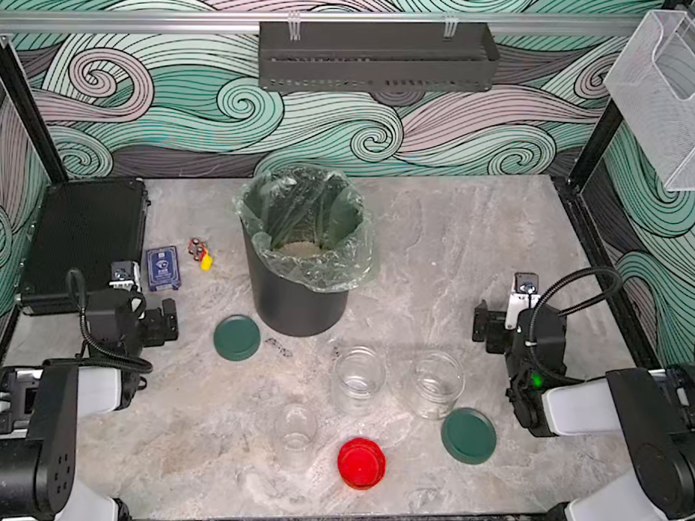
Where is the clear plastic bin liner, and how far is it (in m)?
(310, 227), 1.009 m
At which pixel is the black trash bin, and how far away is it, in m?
(286, 305), 0.960 m
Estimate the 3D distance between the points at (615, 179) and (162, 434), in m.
1.02
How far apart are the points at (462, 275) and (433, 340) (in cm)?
16.5
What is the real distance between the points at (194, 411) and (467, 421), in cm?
44.5
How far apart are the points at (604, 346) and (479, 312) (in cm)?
27.8
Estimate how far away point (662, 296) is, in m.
1.01
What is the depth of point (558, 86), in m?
1.10
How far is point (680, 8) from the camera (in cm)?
91.8
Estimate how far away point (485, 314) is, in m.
0.88
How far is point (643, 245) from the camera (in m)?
1.06
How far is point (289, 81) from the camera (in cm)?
105.9
